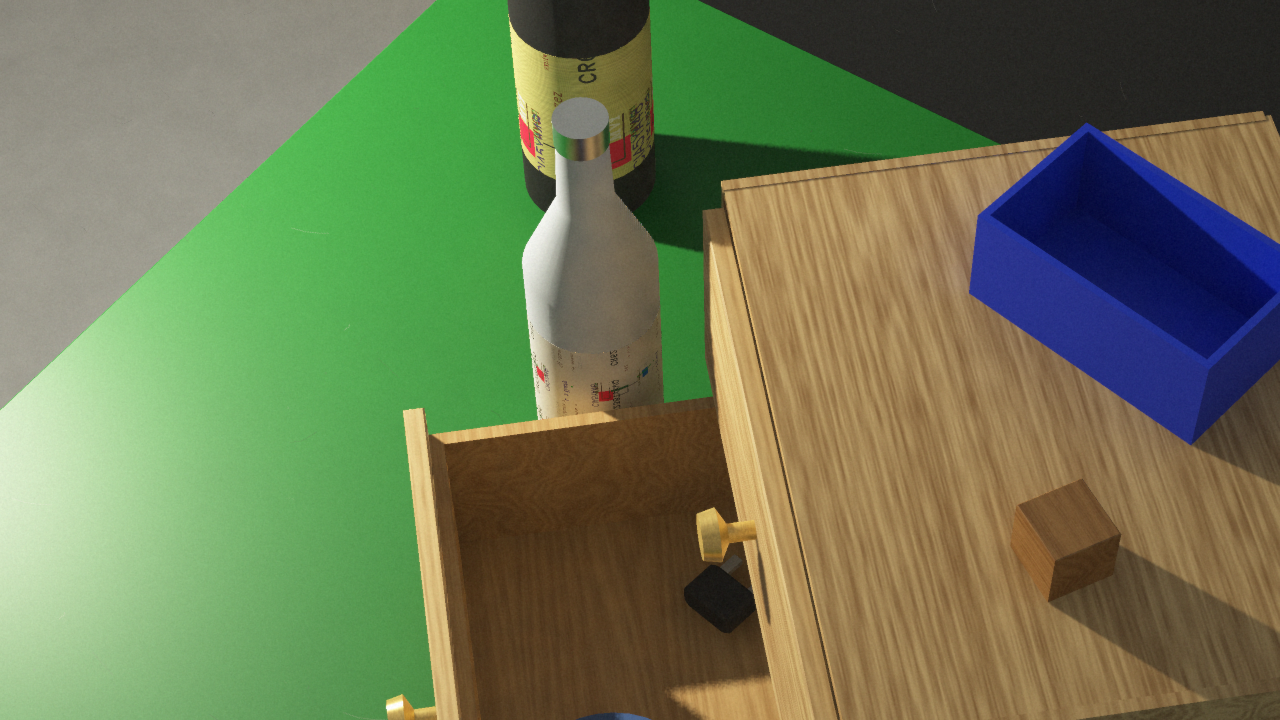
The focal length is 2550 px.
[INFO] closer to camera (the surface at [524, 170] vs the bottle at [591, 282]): the bottle at [591, 282]
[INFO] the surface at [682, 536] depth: 1.5 metres
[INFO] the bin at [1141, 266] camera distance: 1.3 metres
